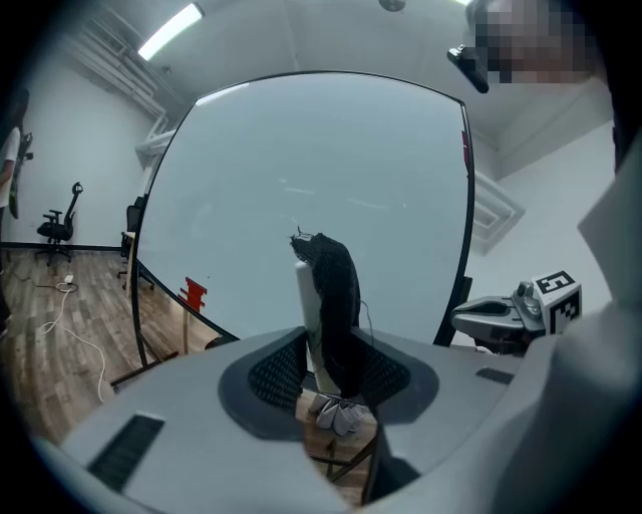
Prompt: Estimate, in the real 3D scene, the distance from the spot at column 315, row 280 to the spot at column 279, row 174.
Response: Roughly 0.348 m.

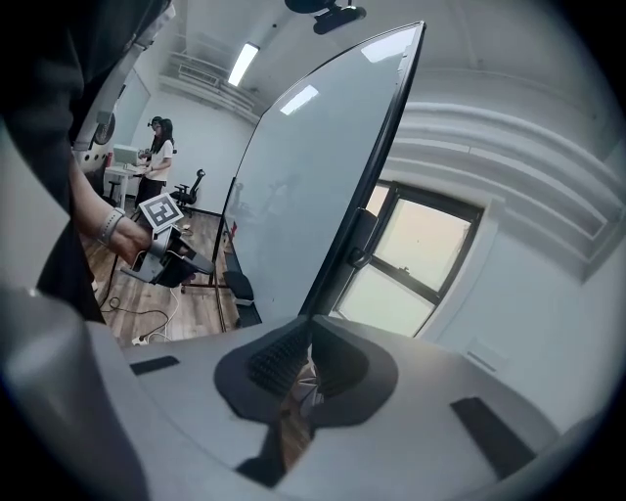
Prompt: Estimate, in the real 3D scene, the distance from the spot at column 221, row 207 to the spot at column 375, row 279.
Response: Roughly 3.862 m.

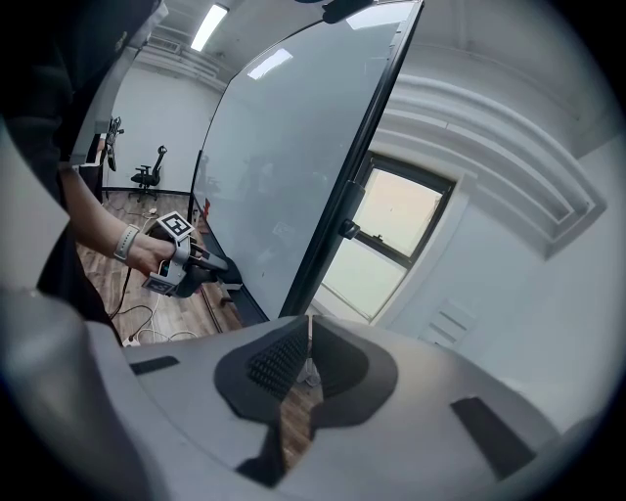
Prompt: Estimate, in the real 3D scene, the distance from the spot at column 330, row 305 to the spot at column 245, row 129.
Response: Roughly 1.939 m.

